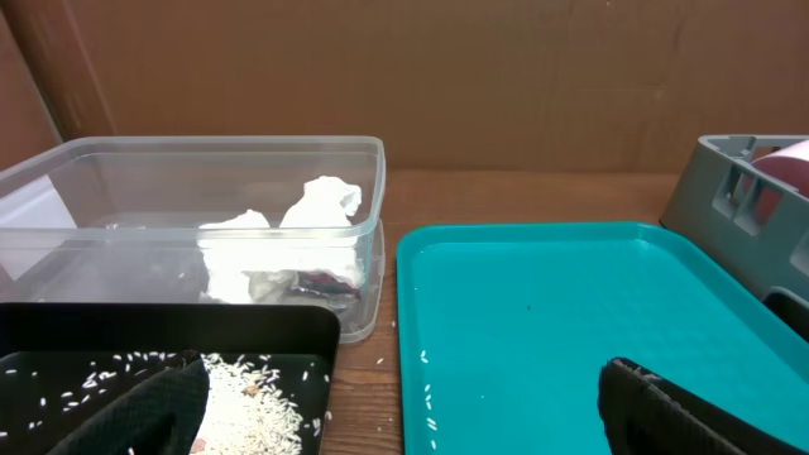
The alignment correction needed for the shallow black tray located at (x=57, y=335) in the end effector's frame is 25.2 centimetres left and 12.7 centimetres down.
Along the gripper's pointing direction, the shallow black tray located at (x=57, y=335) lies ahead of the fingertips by 15.9 centimetres.
